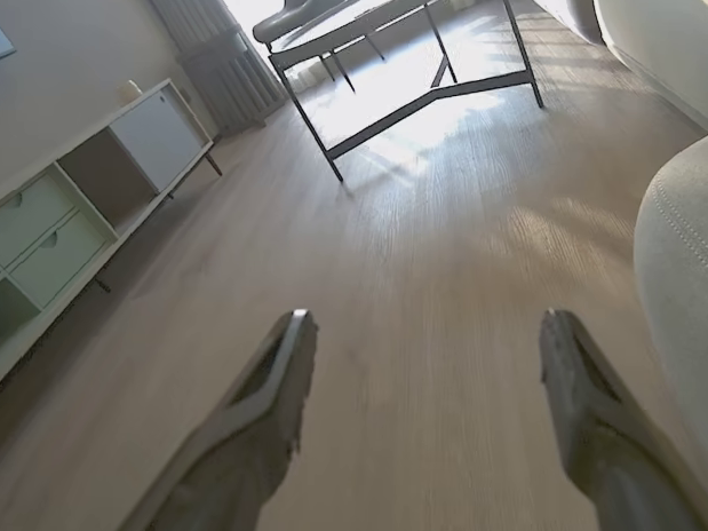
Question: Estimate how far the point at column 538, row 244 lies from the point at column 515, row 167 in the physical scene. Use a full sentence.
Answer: The actual distance between the point at column 515, row 167 and the point at column 538, row 244 is close to 1.1 feet.

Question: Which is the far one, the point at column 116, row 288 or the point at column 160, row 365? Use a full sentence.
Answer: From the camera's viewpoint, the farther of the point at column 116, row 288 and the point at column 160, row 365 is the point at column 116, row 288.

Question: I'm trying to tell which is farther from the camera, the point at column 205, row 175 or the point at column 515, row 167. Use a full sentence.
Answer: From the camera's viewpoint, the farther of the point at column 205, row 175 and the point at column 515, row 167 is the point at column 205, row 175.

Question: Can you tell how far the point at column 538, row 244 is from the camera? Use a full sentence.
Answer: Along the camera's viewing axis, the point at column 538, row 244 is 3.4 feet out.

